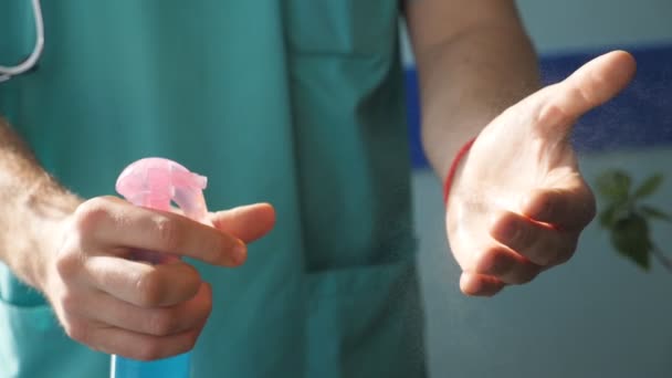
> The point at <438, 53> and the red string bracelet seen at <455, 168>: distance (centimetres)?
That's roughly 23.7 cm.
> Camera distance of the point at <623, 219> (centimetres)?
Close to 116.6 cm.
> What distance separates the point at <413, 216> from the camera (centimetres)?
Maybe 132.6 cm.
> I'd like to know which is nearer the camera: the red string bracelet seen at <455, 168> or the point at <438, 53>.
The red string bracelet seen at <455, 168>.
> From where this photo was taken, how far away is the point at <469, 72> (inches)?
Depth: 48.2 in.
